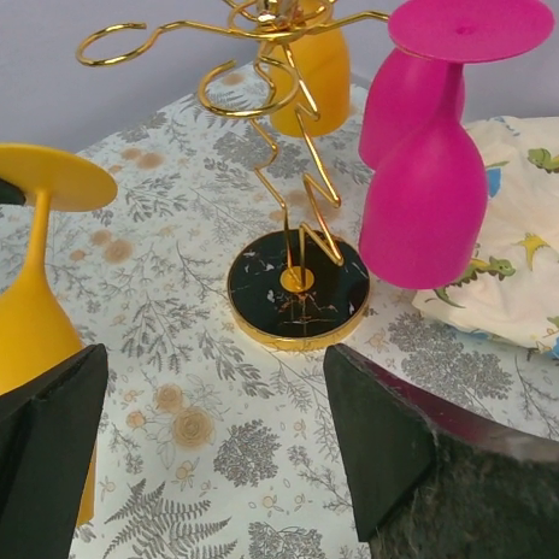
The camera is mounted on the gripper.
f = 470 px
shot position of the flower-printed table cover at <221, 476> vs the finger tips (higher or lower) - lower
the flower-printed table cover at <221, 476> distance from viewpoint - 16 inches
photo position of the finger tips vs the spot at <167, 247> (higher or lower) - lower
